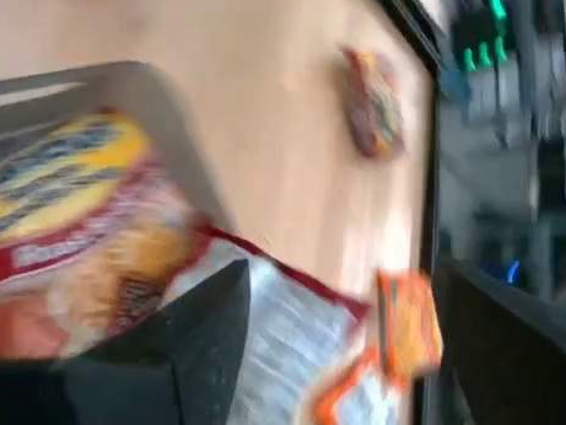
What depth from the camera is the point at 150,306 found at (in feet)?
0.695

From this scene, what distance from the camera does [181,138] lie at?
31.8 cm

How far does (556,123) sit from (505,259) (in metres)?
1.107

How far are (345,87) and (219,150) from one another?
232 millimetres

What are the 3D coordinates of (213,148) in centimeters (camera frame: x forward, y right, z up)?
(33.9, -5.8, 5.4)

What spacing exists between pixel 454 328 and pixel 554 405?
1.22 inches

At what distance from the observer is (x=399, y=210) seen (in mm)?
567

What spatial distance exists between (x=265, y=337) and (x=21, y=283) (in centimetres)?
11.6

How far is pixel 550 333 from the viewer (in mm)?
63

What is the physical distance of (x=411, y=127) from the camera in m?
0.634

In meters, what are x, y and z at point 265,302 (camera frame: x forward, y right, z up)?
(0.216, -0.009, -0.048)

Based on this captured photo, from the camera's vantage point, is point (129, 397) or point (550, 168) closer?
point (129, 397)

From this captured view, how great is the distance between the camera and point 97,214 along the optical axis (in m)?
0.204

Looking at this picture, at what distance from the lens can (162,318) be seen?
73 millimetres

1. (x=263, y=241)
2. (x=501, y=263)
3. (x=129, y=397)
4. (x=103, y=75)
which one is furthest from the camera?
(x=501, y=263)

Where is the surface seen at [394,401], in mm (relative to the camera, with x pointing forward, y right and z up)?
(481, 137, -231)

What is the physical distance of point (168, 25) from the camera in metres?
0.322

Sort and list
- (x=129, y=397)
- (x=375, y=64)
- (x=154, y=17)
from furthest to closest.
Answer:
(x=375, y=64) > (x=154, y=17) > (x=129, y=397)

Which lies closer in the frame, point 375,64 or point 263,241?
point 263,241

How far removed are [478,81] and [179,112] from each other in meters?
3.456

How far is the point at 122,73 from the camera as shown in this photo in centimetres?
28.8

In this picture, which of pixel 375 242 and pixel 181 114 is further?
pixel 375 242

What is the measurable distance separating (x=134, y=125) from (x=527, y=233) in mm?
3234
